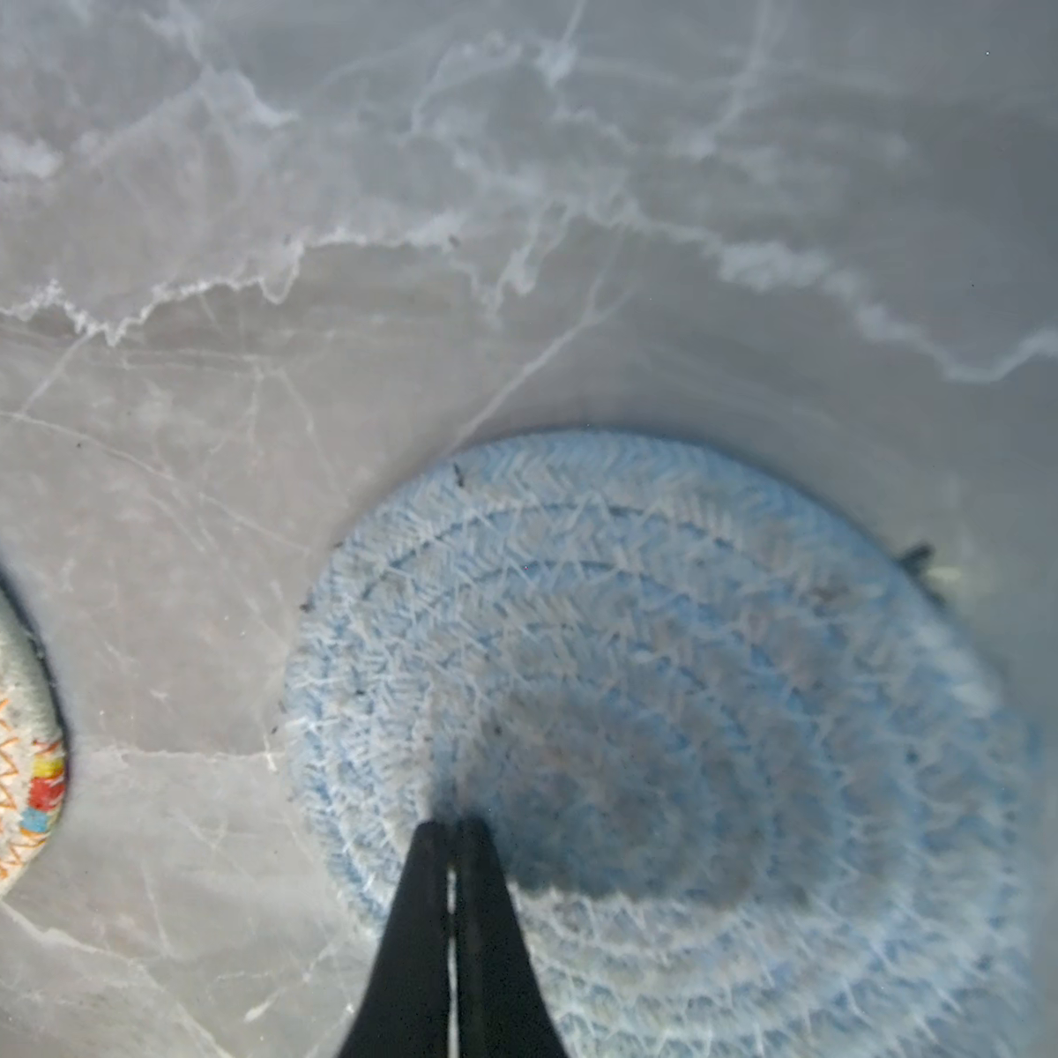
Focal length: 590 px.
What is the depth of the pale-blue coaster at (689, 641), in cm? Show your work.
Real span: about 10.6 cm
Edge pixels: (286, 743), (1031, 743)
Span in pixels = 1031 - 286 = 745 px
Distance = focal length * real span / span in pixels = 590 * 10.6 / 745 = 8.4 cm
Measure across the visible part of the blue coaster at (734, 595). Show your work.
Real span: about 10.6 cm
Edge pixels: (286, 742), (1030, 742)
Span in pixels = 1030 - 286 = 744 px
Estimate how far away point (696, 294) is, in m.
0.072
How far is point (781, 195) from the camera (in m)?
0.066
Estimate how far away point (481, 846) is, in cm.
8.4
